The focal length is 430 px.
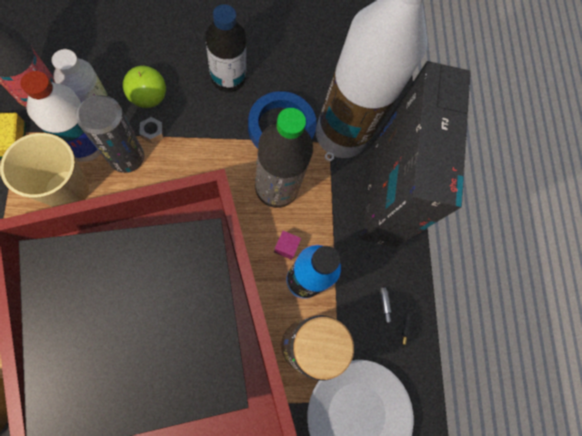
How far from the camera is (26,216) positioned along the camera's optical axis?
0.532 meters

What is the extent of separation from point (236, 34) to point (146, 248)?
0.317m

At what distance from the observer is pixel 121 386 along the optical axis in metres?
0.463

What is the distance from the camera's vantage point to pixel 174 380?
47.6cm

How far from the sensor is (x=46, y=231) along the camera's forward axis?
1.873 ft

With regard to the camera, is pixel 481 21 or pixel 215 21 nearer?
pixel 215 21

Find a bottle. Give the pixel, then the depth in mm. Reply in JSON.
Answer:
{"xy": [314, 271], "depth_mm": 476}

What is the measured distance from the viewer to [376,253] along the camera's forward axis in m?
0.647

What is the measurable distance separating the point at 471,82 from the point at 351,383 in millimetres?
1405

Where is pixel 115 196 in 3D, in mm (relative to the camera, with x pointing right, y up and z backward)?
(-227, 28, -550)

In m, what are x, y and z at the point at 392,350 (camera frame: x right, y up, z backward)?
(0.145, -0.189, -0.611)

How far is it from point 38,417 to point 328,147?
502 millimetres

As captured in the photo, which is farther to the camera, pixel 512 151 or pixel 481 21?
pixel 481 21

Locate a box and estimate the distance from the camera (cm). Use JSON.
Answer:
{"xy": [128, 331], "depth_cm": 47.8}

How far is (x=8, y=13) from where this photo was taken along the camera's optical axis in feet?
2.266

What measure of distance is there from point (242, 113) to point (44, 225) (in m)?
0.328

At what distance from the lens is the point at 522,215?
1488mm

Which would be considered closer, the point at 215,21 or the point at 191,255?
the point at 191,255

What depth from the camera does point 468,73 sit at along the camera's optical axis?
19.77 inches
